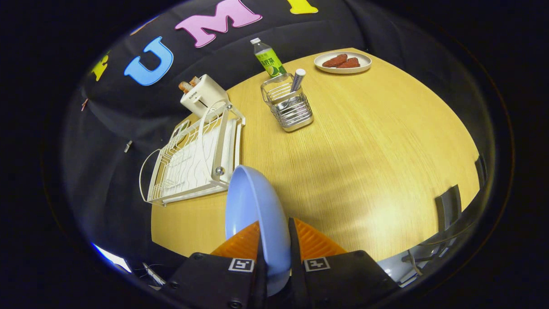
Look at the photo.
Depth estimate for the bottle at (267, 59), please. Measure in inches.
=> Approximately 14.4 inches
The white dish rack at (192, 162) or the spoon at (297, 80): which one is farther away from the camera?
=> The white dish rack
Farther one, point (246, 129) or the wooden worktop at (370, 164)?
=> Point (246, 129)
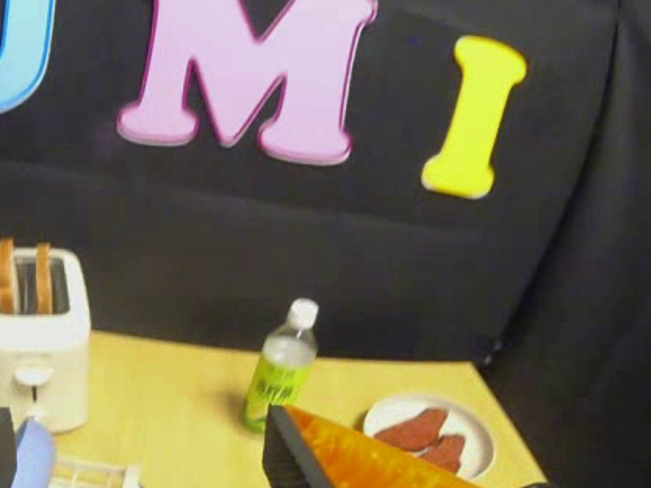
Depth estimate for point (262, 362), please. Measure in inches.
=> Approximately 21.8 inches
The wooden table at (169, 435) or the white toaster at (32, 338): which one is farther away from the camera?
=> The wooden table
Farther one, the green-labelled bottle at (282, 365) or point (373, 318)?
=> Point (373, 318)
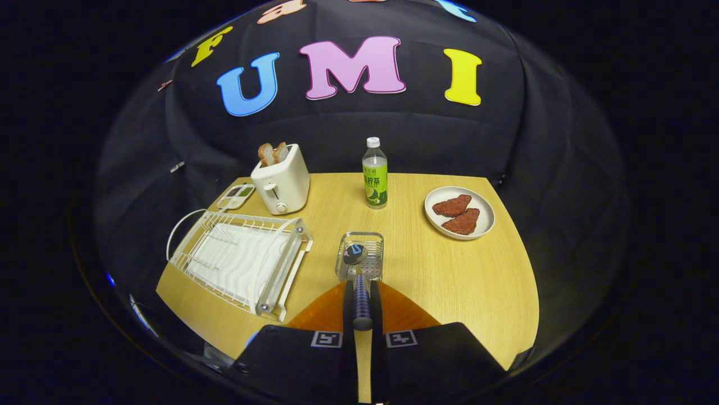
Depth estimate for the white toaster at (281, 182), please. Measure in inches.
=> Approximately 17.2 inches
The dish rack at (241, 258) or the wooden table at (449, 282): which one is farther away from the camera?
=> The dish rack
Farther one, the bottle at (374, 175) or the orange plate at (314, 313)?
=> The bottle
